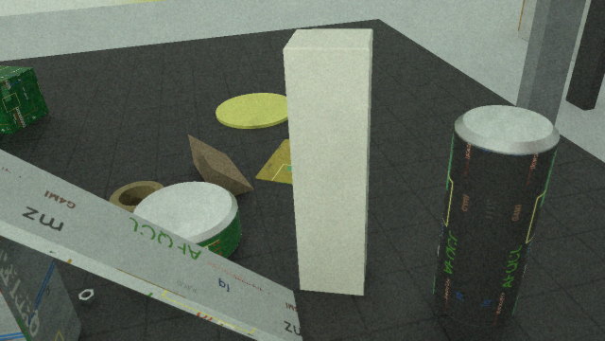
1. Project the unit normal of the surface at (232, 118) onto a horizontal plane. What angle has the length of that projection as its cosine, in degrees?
89
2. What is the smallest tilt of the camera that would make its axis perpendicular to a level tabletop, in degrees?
59
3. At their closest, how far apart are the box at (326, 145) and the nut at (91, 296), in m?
0.148
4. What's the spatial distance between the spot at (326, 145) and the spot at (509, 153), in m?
0.097
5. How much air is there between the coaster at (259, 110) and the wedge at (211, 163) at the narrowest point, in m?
0.064
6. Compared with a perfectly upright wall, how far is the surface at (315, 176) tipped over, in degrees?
0
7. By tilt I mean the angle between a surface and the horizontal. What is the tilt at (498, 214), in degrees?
90
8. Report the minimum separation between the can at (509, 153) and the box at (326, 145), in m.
0.047
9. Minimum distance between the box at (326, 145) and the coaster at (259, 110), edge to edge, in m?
0.236
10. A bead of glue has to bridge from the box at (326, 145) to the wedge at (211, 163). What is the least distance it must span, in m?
0.110
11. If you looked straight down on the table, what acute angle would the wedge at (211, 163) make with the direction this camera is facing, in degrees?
25
